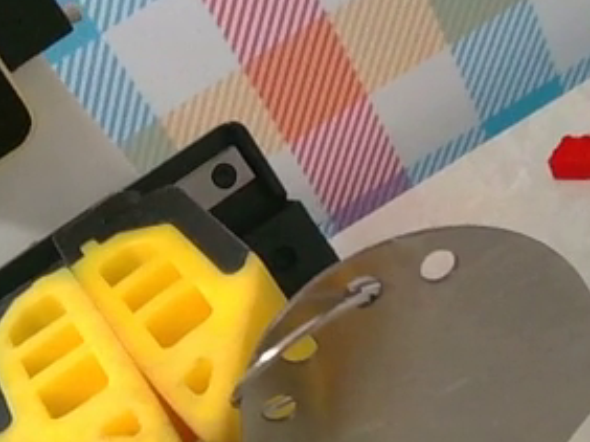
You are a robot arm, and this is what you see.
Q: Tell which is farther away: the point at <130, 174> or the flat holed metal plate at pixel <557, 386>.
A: The point at <130, 174> is farther.
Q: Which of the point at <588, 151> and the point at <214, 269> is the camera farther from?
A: I think the point at <588, 151>.
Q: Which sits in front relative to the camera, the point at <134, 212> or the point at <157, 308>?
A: The point at <157, 308>, by the look of it.
